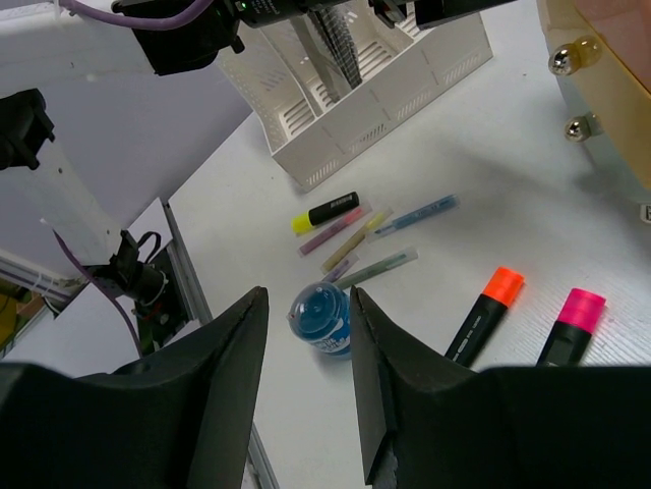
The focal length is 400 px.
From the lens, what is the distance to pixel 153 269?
67.2cm

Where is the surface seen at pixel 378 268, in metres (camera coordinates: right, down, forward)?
(0.062, 0.021, 0.468)

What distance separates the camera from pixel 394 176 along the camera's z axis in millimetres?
534

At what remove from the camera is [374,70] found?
0.681 meters

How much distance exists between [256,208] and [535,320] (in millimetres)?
469

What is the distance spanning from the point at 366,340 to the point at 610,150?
34.0cm

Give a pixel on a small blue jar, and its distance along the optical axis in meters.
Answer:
(323, 318), 0.392 meters

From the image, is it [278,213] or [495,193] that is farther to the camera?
[278,213]

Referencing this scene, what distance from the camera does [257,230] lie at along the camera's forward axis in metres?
0.648

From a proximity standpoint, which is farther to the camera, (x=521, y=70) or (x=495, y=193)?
(x=521, y=70)

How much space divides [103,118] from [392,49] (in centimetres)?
57.9

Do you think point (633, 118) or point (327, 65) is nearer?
point (633, 118)

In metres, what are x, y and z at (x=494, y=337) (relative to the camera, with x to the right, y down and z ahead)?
(0.154, 0.079, 0.361)

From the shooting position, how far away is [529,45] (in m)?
0.515

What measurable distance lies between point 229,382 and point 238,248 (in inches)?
22.87

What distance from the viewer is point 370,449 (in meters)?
0.088

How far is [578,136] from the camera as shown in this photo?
346 millimetres

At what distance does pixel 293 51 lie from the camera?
71.7cm
